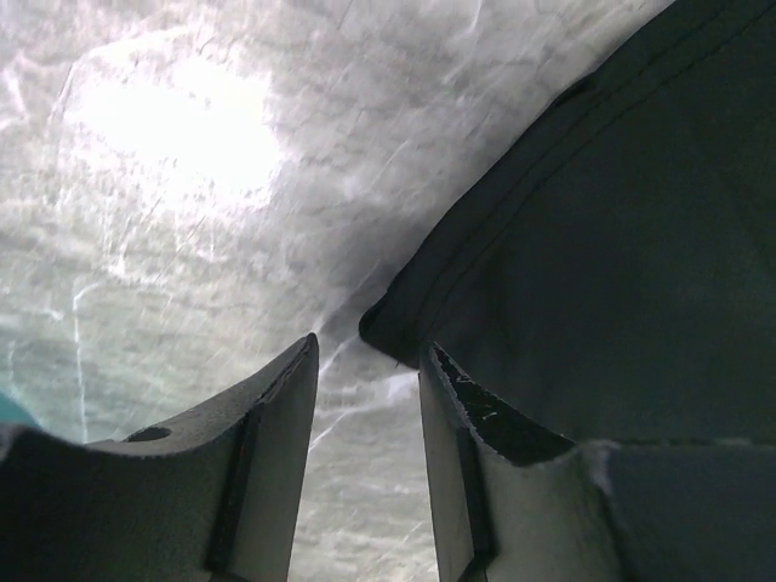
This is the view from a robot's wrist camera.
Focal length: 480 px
Input: how far is the black fabric at 597,281 off the gripper centerline, left or right? Tell me briefly.
Output: Around 7.5 cm to the right.
